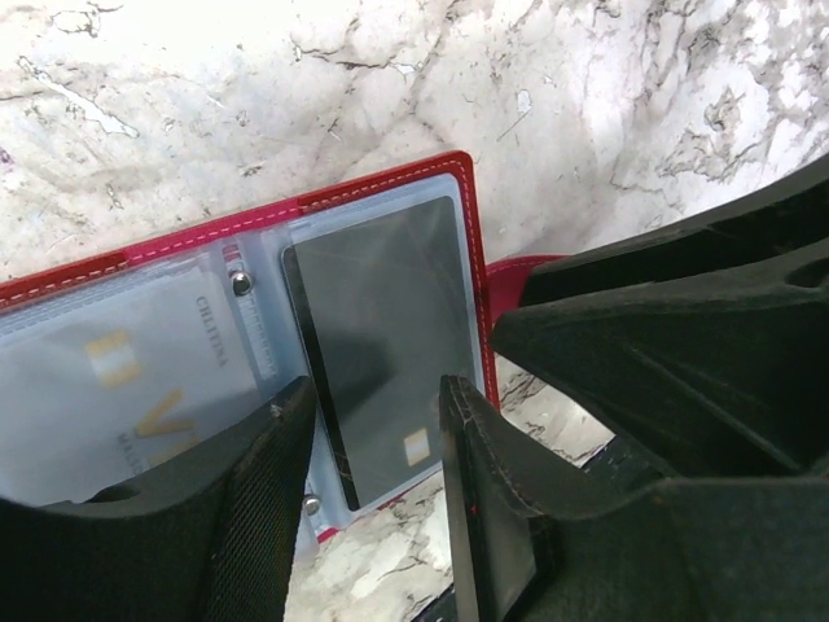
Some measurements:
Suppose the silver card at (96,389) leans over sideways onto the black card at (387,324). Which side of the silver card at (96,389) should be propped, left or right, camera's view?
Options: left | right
right
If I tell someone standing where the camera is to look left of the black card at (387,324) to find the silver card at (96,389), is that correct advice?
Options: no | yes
yes
